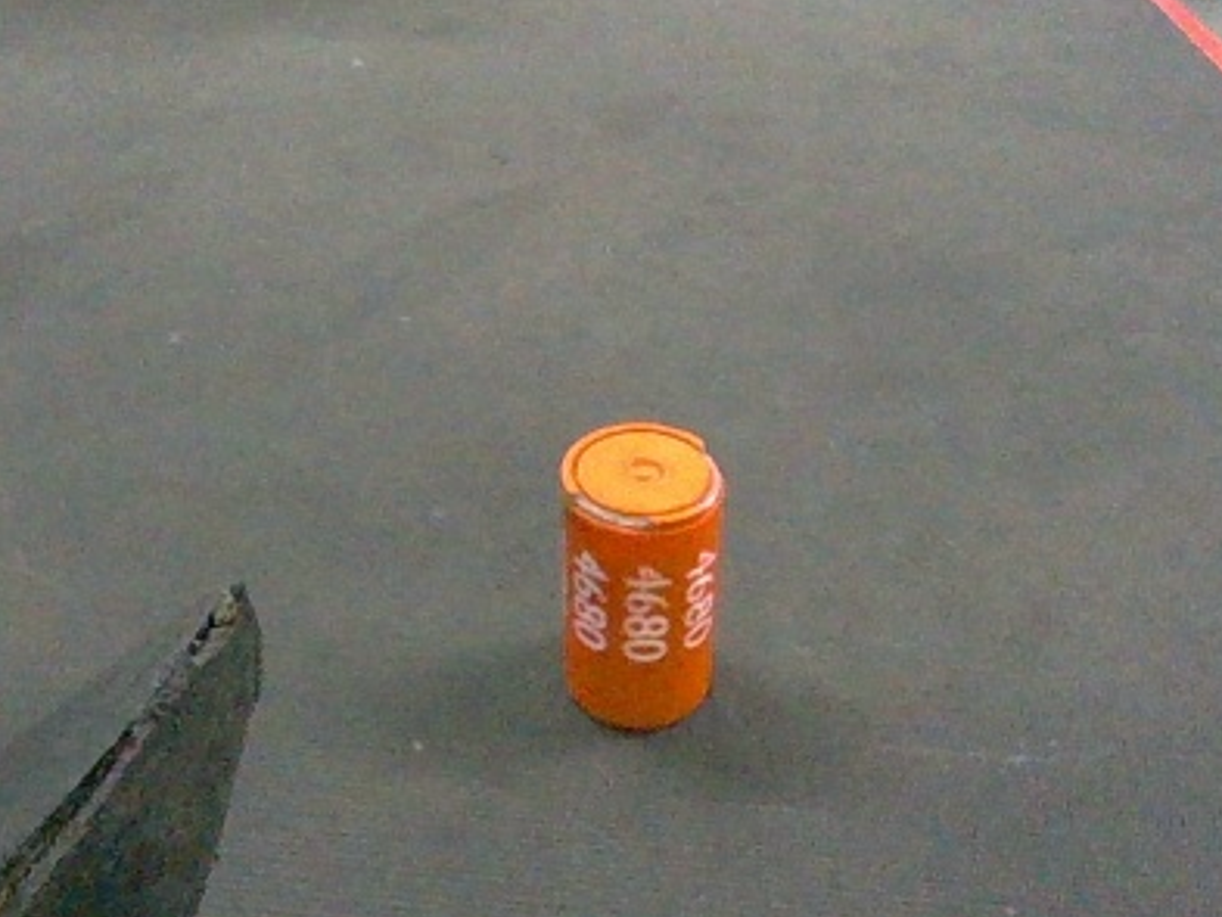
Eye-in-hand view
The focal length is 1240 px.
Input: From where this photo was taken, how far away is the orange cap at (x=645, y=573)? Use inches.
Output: The camera is 13.2 in from the orange cap at (x=645, y=573).
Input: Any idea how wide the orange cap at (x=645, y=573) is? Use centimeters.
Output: About 4.2 cm.
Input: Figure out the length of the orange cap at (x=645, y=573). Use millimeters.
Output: Probably 91 mm.
